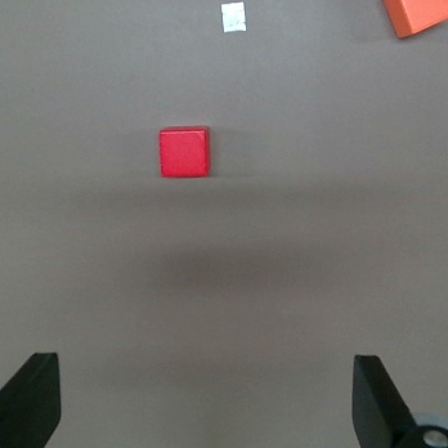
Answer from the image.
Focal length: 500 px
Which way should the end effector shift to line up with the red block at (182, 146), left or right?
left

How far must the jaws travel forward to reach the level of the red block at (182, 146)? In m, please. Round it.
0.37

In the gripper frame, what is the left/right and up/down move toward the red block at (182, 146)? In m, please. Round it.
0.05 left, 0.06 up

